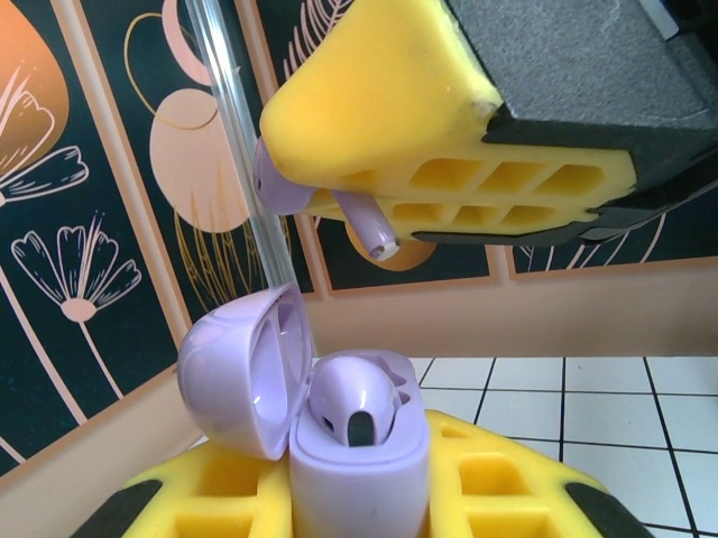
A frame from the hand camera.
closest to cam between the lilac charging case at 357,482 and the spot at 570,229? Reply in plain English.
It looks like the lilac charging case at 357,482 is nearer.

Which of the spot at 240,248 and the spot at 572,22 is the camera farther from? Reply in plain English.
Farther: the spot at 240,248

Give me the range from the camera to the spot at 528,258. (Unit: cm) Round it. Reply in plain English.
It's about 70cm away.

